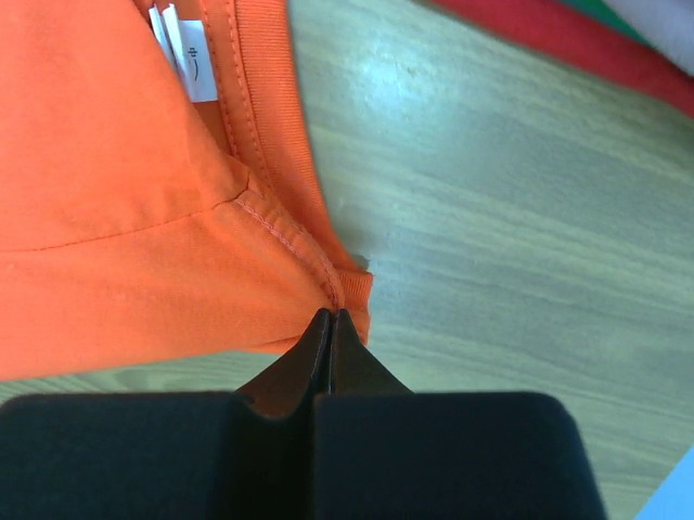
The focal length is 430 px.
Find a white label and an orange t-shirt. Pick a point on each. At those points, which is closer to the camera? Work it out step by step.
White label: pixel (187, 33), depth ~ 14.0 cm
Orange t-shirt: pixel (167, 233), depth ~ 16.2 cm
Depths: 14.0 < 16.2
Closer to the camera: white label
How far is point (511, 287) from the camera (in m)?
0.194
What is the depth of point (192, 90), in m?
0.146
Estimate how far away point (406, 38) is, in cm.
15.0
